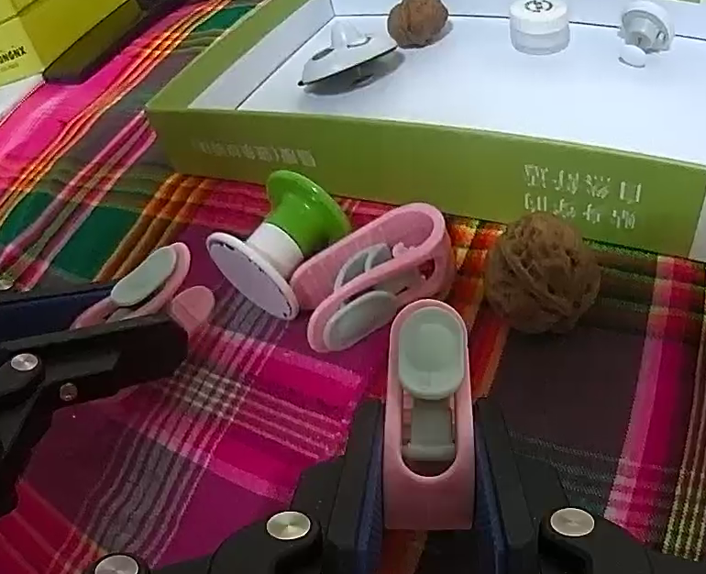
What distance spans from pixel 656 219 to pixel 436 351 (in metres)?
0.074

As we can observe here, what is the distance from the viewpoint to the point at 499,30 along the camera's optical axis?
24.8 cm

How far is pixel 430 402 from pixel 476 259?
2.57 inches

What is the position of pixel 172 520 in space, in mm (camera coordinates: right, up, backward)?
(-49, -62, -137)

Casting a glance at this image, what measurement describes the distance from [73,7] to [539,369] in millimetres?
514

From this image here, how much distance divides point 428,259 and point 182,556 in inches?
4.02

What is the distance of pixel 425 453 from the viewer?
106mm

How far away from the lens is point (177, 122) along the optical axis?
20.5 centimetres

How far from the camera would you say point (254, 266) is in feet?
0.491

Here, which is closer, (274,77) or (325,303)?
(325,303)

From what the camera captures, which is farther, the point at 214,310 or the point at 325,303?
the point at 214,310

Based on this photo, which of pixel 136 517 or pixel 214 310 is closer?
pixel 136 517

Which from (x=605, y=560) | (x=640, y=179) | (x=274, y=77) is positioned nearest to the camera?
(x=605, y=560)

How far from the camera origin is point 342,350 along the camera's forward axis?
0.514 feet

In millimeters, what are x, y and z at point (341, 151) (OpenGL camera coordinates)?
(-4, 43, -176)

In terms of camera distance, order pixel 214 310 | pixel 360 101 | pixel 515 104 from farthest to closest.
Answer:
pixel 360 101 → pixel 515 104 → pixel 214 310

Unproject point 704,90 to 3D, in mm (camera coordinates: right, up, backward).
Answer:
(140, 80, -186)

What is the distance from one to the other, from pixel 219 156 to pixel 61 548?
150 mm

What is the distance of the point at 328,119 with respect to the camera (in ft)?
0.548

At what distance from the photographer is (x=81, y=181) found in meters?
0.264

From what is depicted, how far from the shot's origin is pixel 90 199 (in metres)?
0.249

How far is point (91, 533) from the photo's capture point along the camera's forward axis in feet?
0.456
